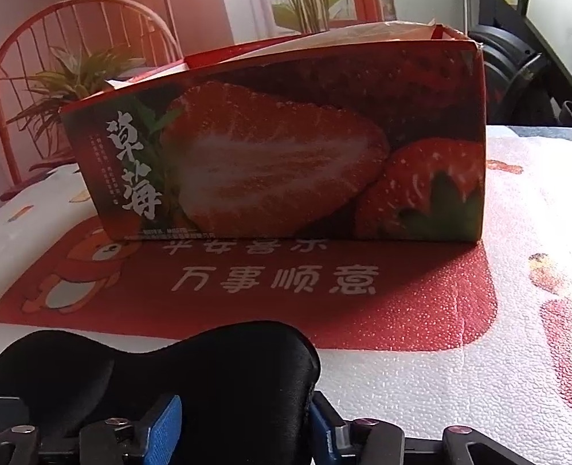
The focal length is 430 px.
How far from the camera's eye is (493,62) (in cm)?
95.0

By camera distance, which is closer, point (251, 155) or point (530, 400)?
point (530, 400)

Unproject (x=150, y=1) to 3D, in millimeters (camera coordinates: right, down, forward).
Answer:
(-255, -479, 747)

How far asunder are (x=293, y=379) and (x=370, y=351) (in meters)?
0.078

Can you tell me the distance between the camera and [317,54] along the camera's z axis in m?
0.235

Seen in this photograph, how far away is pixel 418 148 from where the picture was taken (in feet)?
0.809

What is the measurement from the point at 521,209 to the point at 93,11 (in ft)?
2.684

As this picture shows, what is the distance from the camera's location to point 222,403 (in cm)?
13.9

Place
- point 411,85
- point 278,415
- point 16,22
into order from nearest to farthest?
1. point 278,415
2. point 411,85
3. point 16,22

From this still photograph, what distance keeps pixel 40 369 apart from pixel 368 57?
24.2 cm

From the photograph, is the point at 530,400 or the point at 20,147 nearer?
the point at 530,400

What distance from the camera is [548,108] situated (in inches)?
33.67

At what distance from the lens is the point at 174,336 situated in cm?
23.8

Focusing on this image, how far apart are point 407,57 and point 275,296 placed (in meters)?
0.160

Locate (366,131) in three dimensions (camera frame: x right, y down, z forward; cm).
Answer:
(4.9, -6.2, 25.0)

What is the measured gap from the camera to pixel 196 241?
33.5 centimetres

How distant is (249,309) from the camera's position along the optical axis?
0.249 m

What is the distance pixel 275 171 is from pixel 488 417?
19.6 cm

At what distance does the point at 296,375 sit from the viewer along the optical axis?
0.138 metres

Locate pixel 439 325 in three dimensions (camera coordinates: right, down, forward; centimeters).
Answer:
(8.1, 4.6, 20.8)

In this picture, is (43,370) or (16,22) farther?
(16,22)

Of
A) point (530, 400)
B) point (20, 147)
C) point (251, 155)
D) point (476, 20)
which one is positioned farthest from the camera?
point (476, 20)

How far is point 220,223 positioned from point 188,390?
0.595ft
